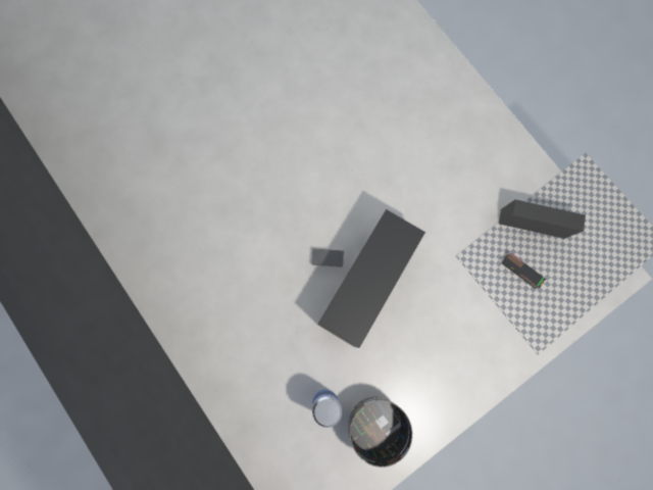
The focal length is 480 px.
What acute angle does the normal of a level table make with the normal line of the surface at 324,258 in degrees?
About 1°.

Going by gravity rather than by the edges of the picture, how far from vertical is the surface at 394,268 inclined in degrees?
About 90°.

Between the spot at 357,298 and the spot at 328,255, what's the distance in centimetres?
About 15.7 cm.

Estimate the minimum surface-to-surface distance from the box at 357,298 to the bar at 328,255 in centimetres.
About 1.7 cm.

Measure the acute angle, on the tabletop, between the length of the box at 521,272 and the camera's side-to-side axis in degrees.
About 39°.

